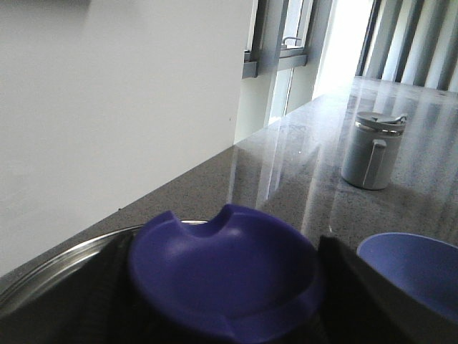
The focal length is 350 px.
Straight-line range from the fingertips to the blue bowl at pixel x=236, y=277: 15 millimeters.
